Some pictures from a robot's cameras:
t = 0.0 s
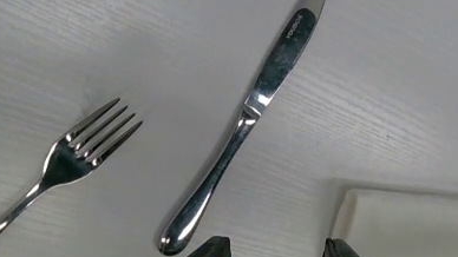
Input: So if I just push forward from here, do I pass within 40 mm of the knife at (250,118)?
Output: no
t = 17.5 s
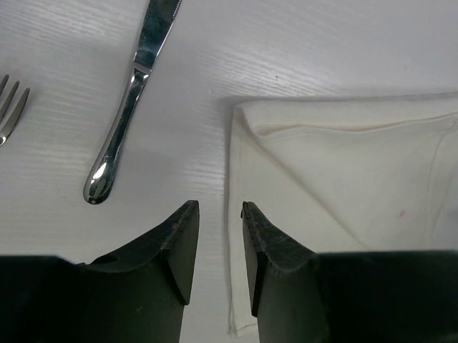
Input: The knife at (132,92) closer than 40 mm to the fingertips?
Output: no
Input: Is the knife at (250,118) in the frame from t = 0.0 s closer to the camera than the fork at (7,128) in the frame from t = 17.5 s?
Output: no
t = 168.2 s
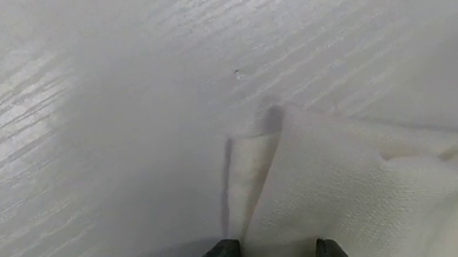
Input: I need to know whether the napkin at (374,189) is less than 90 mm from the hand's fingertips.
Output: yes
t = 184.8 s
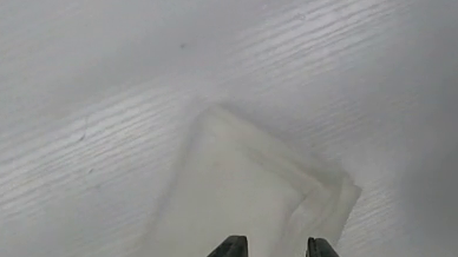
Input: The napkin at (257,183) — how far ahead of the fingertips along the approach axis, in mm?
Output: ~83 mm
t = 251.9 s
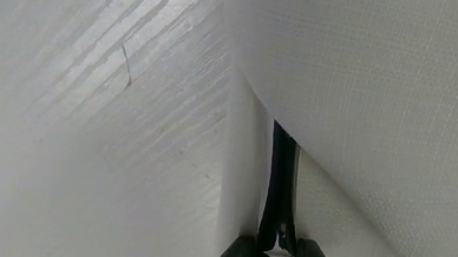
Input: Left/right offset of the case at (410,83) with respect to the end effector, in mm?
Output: 38 mm to the right
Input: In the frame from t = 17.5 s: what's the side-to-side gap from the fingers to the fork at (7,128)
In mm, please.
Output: 127 mm to the left
